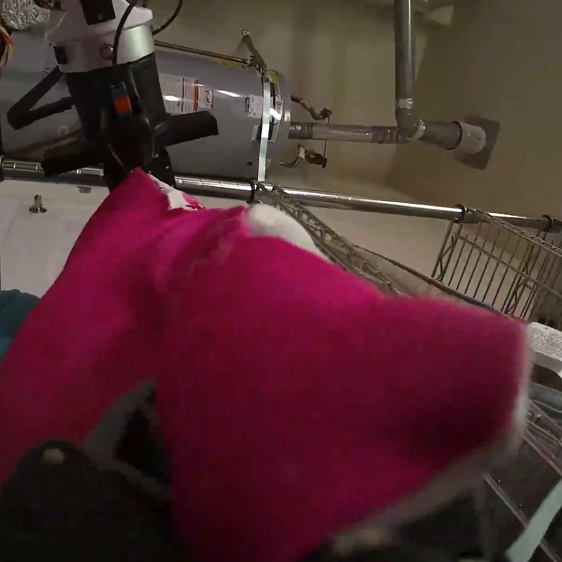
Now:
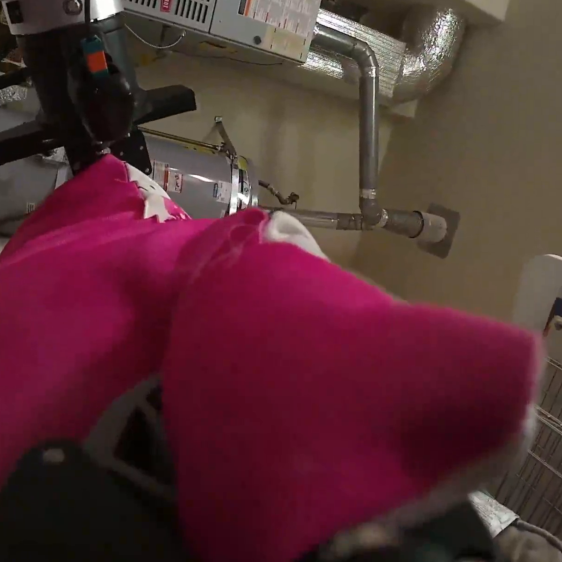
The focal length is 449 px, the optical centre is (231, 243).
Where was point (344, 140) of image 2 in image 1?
[379, 49]
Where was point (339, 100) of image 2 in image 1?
[372, 7]
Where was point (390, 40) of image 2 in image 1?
out of view
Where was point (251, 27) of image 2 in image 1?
out of view
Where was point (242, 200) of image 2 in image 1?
[274, 116]
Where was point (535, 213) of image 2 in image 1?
out of view
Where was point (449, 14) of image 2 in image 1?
out of view
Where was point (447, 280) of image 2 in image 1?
[486, 191]
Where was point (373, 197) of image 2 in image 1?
[409, 107]
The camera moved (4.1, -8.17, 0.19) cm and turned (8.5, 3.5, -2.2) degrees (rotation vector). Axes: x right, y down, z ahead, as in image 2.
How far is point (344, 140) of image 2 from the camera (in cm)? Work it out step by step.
In image 1: (379, 49)
Lens distortion: too large to triangulate
Depth ≈ 301.3 cm
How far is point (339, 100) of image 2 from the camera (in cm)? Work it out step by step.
In image 1: (372, 7)
Lens distortion: too large to triangulate
Depth ≈ 292.1 cm
